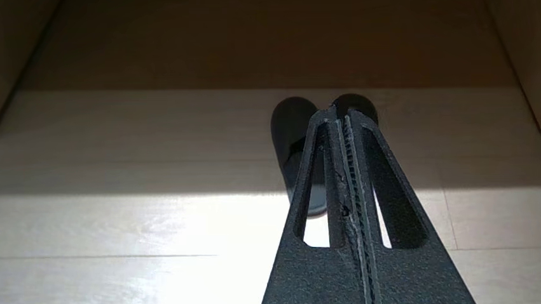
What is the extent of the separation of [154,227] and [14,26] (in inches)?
22.90

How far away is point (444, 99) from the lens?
0.89 m

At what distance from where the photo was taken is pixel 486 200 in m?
0.75

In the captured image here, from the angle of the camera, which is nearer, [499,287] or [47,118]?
[499,287]

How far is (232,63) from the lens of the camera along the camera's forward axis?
3.231ft

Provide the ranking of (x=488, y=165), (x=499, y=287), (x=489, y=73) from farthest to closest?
(x=489, y=73) → (x=488, y=165) → (x=499, y=287)

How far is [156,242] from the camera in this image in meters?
0.76

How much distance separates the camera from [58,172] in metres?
0.85

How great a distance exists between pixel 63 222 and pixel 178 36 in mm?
512

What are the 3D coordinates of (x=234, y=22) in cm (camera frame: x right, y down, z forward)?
(-9.2, -33.7, 106.2)

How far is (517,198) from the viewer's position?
2.461 ft

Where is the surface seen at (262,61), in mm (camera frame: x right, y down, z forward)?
(-18, -218, 982)

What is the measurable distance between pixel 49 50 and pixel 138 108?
313 mm

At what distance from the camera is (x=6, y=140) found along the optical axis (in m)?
0.90

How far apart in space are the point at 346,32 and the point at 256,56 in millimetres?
241

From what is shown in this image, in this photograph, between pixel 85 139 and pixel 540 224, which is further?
pixel 85 139

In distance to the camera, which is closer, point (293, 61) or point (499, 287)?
point (499, 287)

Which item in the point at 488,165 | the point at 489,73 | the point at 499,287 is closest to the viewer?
the point at 499,287

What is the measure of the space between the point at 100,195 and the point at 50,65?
40.0 cm

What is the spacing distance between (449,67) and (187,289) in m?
0.75

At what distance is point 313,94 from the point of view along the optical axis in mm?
920

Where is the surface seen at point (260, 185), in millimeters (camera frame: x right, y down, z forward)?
(-17, 64, 806)

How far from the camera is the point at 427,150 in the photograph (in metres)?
0.82
